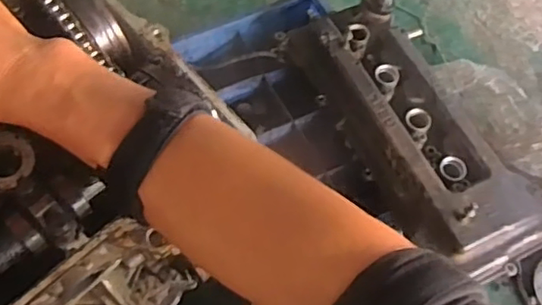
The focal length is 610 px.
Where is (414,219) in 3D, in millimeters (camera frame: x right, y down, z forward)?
(190, 89, 812)

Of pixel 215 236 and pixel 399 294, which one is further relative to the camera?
pixel 215 236

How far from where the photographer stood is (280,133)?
960mm

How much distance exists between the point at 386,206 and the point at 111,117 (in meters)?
0.600

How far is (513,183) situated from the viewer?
836 millimetres

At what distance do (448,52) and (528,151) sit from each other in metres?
0.254

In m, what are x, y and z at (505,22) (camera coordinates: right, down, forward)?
(0.449, -0.249, 1.157)

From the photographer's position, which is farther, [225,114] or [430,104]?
[430,104]

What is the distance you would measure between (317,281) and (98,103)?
0.143m

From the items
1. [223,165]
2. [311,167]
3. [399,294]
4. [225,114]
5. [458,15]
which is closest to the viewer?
[399,294]

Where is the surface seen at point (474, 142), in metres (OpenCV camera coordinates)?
(0.289, -0.015, 0.866)

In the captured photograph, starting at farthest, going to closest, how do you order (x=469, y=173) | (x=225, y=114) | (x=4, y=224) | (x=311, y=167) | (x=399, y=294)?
(x=311, y=167)
(x=469, y=173)
(x=225, y=114)
(x=4, y=224)
(x=399, y=294)

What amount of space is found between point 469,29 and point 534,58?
0.428 feet

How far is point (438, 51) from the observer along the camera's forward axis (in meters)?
1.131

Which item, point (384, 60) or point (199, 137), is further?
point (384, 60)

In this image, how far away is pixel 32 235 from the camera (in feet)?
1.282

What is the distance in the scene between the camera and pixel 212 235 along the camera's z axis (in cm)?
28.8

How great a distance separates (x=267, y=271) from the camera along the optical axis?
0.276m

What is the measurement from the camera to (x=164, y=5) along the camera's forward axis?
1138mm

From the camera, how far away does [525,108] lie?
3.273ft

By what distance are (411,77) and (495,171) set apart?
0.589 feet

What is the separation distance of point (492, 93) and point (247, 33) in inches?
16.86

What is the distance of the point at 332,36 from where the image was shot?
2.958 ft
